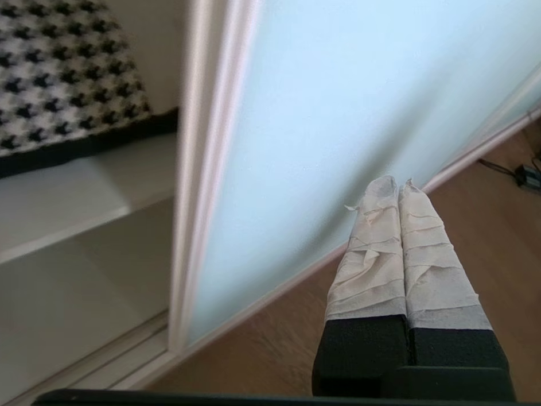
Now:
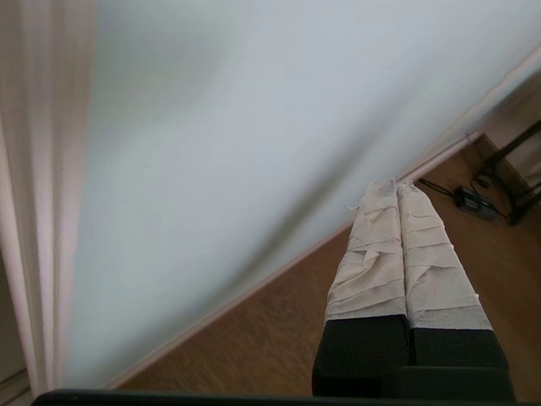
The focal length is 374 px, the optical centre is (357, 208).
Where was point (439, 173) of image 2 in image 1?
[499, 152]
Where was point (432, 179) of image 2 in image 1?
[491, 159]
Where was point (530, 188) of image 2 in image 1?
out of view
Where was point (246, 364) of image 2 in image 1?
[320, 326]
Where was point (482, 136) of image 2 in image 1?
out of view
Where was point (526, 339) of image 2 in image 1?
out of view
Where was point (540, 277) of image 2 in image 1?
out of view
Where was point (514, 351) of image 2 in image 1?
out of view
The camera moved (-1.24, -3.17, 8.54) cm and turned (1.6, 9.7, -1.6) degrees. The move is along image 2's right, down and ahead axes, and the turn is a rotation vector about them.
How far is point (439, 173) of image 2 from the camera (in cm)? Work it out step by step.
Same point in image 1: (499, 152)
Lens distortion: small
Without the rotation = (499, 152) rotated by (-1.6, -9.7, 1.6) degrees = (431, 168)
Parallax in x = 431 - 439 = -8 px, too small to triangulate
Depth ~ 174.0 cm
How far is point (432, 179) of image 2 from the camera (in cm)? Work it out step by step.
Same point in image 1: (491, 159)
Lens distortion: small
Without the rotation = (491, 159) rotated by (-1.6, -9.7, 1.6) degrees = (424, 174)
Parallax in x = 424 - 432 = -8 px, too small to triangulate
Depth ~ 169.5 cm
